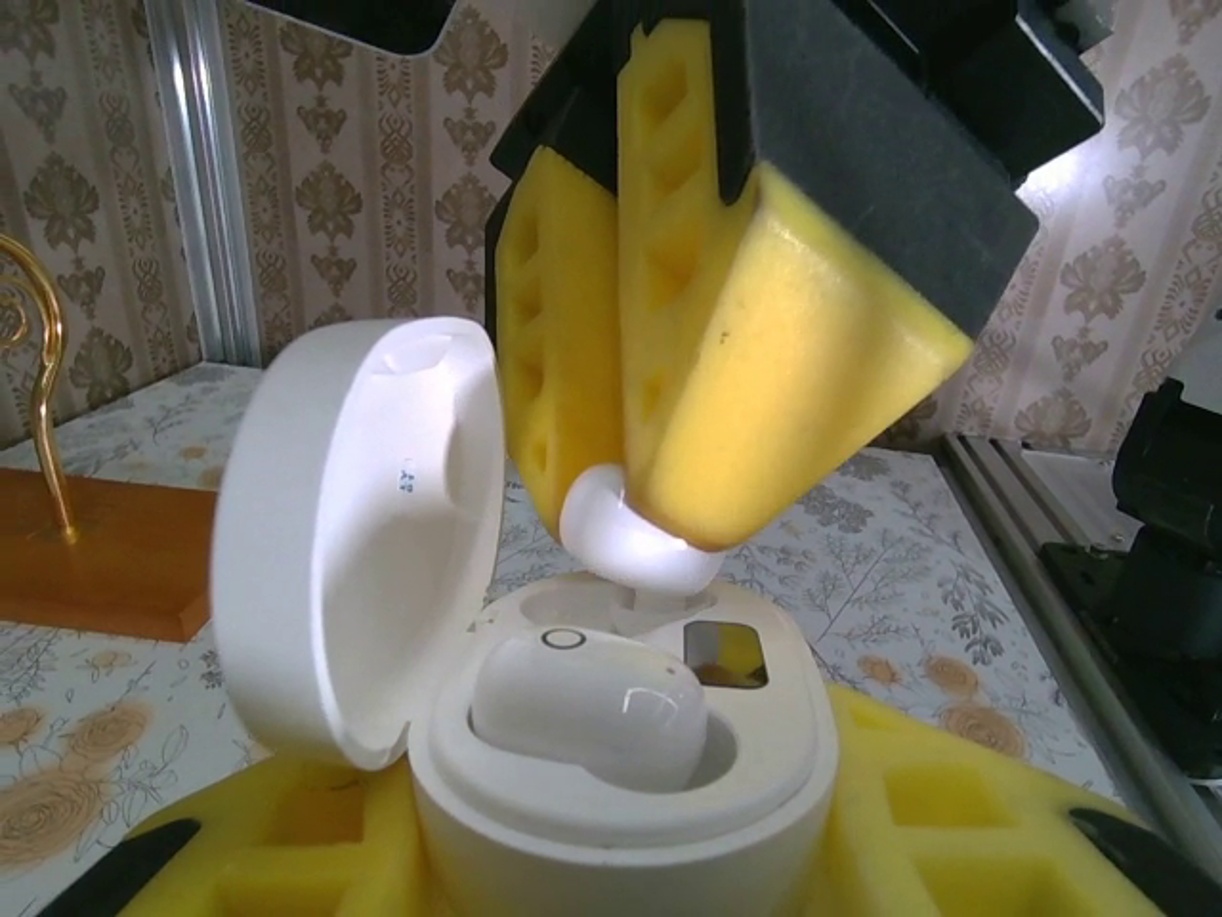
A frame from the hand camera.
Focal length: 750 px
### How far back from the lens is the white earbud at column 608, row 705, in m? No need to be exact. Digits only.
0.06

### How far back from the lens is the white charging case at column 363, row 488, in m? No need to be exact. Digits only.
0.07

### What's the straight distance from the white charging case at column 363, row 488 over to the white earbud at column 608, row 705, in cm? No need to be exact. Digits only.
3

